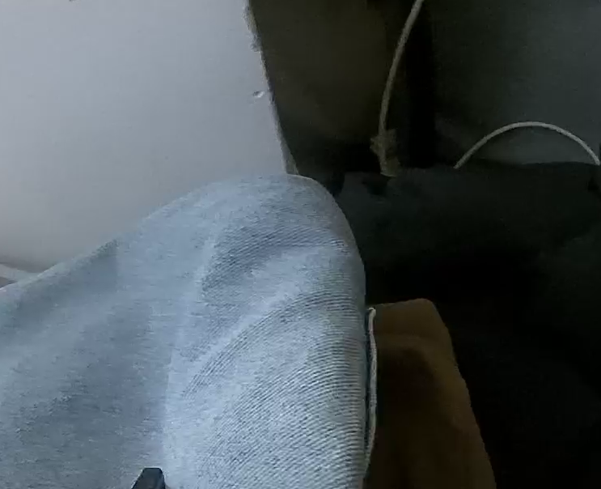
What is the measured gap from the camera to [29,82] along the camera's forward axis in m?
0.25

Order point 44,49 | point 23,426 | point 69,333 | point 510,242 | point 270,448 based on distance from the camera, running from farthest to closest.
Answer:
point 510,242
point 44,49
point 69,333
point 23,426
point 270,448

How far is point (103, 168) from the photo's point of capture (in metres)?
0.28

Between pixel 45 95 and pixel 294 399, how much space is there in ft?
0.68

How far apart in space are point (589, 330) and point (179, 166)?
225mm

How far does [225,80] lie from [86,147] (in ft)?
0.24

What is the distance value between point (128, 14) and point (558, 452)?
268 millimetres

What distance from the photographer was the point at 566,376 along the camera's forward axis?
27.7 centimetres

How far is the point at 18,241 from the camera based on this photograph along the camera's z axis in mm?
293

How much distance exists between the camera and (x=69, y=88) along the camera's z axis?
25.4 centimetres

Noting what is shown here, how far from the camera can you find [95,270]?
0.606 ft

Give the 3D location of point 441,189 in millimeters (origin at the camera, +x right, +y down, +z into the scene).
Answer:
(76, -31, 320)

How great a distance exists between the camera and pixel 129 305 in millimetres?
174

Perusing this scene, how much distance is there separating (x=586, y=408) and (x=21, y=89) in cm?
30.3

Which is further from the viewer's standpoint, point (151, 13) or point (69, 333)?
point (151, 13)

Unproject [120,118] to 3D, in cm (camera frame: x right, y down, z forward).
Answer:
(-8.2, -6.0, 26.9)

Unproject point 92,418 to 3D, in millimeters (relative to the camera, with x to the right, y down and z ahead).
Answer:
(-56, 46, 151)

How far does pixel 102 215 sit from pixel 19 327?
0.13 m

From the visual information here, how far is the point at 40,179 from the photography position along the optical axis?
27.7 cm

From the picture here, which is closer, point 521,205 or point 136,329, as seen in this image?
point 136,329

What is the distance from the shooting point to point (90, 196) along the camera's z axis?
0.29 meters

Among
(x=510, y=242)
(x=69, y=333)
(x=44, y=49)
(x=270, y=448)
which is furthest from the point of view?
(x=510, y=242)
